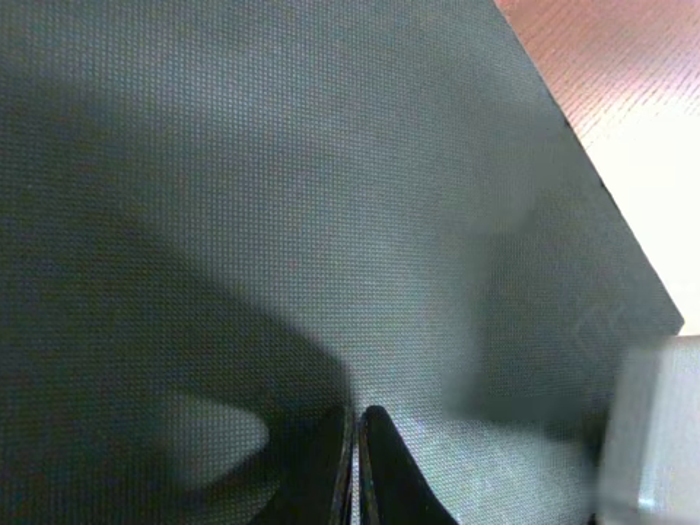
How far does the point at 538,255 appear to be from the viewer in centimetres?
14.0

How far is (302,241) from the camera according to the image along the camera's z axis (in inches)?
4.36

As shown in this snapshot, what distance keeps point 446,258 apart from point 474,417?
0.142 feet

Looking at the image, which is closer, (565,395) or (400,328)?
(400,328)

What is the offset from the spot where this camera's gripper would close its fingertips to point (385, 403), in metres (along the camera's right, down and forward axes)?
(0.009, 0.000, 0.020)

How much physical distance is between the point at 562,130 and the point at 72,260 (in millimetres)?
140

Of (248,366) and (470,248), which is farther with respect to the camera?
(470,248)

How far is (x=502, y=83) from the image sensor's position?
139 millimetres

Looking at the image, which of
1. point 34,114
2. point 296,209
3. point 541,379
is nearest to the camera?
point 34,114

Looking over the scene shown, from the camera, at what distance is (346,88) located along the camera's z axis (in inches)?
4.61

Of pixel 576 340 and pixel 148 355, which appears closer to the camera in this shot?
pixel 148 355

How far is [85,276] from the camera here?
93 mm

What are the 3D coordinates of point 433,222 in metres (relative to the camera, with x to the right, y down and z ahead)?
(0.022, -0.011, 0.126)

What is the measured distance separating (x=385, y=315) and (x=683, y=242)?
0.921ft

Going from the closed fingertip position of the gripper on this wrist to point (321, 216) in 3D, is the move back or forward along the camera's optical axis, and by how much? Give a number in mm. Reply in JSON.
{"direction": "forward", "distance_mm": 18}

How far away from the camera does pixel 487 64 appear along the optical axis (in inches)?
5.39

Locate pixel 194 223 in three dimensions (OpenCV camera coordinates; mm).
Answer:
(-33, -8, 101)

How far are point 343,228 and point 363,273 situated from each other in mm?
12

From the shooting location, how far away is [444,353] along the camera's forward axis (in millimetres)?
124

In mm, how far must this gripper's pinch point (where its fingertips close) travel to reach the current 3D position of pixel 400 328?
33

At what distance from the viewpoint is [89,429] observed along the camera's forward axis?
0.092 m

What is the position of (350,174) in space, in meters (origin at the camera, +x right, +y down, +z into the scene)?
(0.000, -0.022, 0.117)

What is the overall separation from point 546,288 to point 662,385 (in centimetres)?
5.6

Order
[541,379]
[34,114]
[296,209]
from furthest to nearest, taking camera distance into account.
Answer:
1. [541,379]
2. [296,209]
3. [34,114]

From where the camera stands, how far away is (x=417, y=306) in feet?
0.401

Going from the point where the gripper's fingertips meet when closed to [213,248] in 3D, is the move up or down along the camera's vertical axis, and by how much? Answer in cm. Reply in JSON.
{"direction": "up", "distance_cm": 3.7}

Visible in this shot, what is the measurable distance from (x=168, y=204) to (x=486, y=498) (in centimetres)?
10.9
